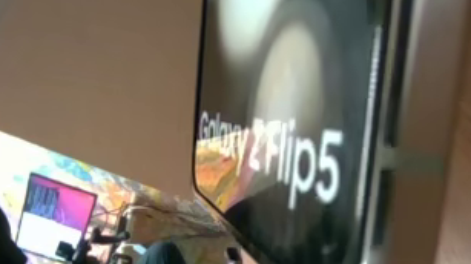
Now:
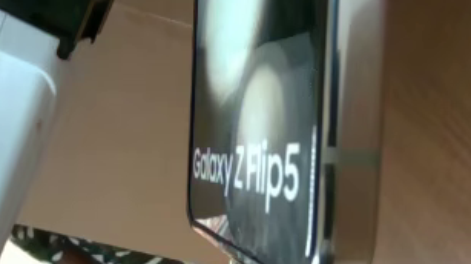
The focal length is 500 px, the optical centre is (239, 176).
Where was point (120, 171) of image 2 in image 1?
[78, 78]
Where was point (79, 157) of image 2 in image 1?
[35, 56]
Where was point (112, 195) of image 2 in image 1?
[67, 103]
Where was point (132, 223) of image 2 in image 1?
[85, 135]
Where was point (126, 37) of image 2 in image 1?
out of view
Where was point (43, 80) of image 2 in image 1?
out of view
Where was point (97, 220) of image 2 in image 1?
[48, 126]
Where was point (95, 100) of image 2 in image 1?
out of view
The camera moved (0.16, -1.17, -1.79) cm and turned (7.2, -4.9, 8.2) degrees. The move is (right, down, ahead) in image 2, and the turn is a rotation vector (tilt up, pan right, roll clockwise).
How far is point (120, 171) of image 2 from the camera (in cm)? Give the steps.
In image 1: (78, 78)
Lens distortion: small
Without the rotation = (78, 78) rotated by (-7.2, 4.9, -8.2) degrees = (118, 163)
Disparity in y = 163 - 171 = -8 px, too small to triangulate
Estimated depth ≈ 78.3 cm
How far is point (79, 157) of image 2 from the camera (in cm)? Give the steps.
In image 1: (35, 56)
Lens distortion: small
Without the rotation = (35, 56) rotated by (-7.2, 4.9, -8.2) degrees = (77, 149)
Disparity in y = 149 - 157 = -8 px, too small to triangulate
Estimated depth ≈ 77.1 cm
